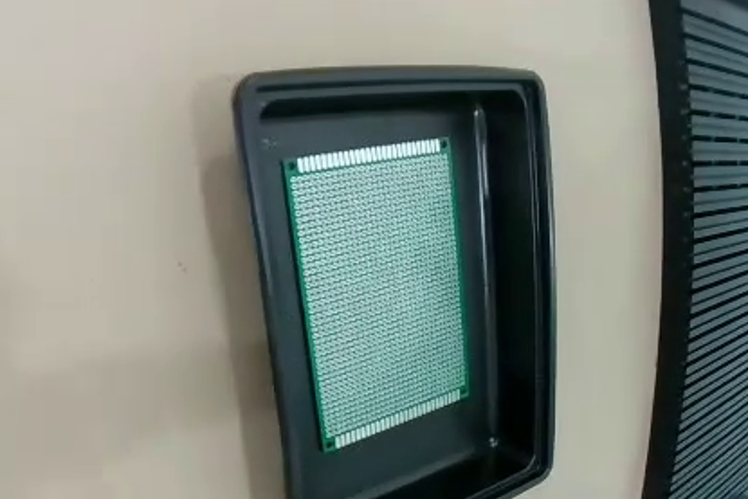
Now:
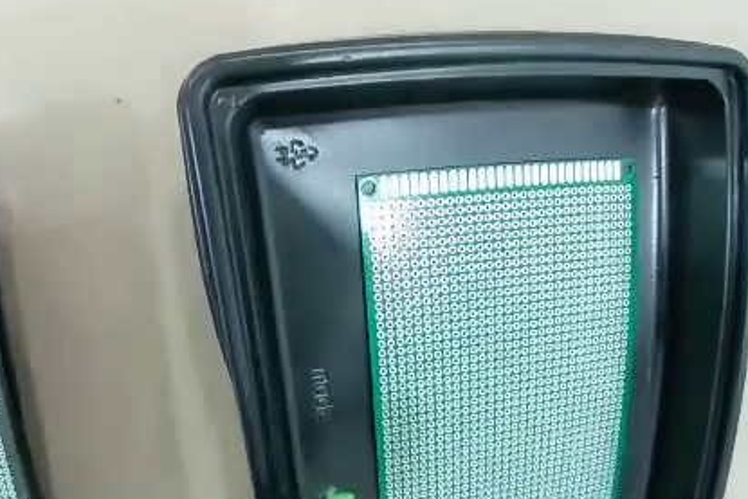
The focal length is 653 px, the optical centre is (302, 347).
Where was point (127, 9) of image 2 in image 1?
out of view
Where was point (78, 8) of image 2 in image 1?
out of view
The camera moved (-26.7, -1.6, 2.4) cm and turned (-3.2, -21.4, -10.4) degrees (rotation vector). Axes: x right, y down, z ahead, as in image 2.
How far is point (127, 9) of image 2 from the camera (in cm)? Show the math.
Same point in image 1: out of view, so can't triangulate
Depth ≈ 13.4 cm
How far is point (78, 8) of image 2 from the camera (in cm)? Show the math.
Same point in image 1: out of view, so can't triangulate
Depth ≈ 13.2 cm
